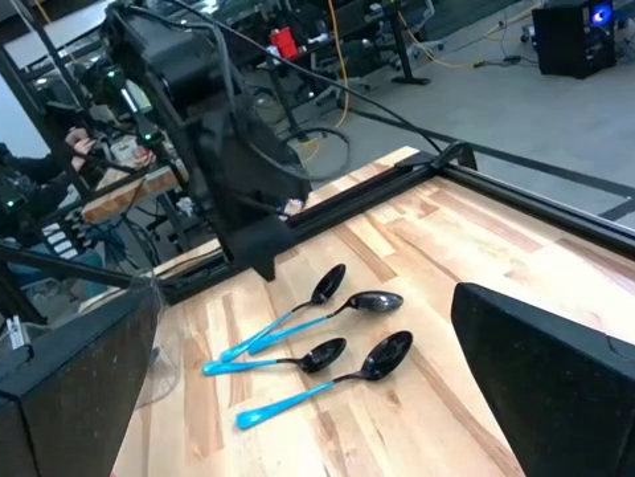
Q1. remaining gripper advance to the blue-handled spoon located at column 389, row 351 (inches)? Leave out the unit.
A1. 10.7

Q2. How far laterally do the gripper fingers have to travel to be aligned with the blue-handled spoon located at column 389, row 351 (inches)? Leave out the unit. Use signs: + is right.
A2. +4.2

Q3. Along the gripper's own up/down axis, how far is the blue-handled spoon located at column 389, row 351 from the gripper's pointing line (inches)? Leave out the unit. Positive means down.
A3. +8.0

